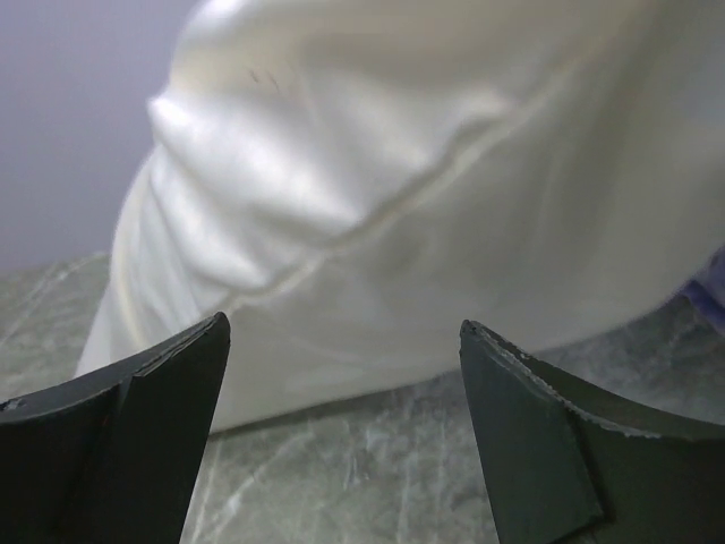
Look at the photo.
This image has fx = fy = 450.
Subtracting the depth of the point at (169, 527) from that of the point at (26, 180) gives 50 centimetres.
In the real scene, the point at (26, 180) and the point at (614, 339) are separated by 78 centimetres, point to point.
The estimated distance from the point at (600, 415) to the point at (169, 527) is 10 centimetres.
From where the picture was taken, the point at (42, 418) is about 6 centimetres away.
Comparing how far the point at (614, 339) and the point at (483, 341) are from the camera, the farther is the point at (614, 339).
From where the picture was taken, the point at (508, 415) is about 10 centimetres away.
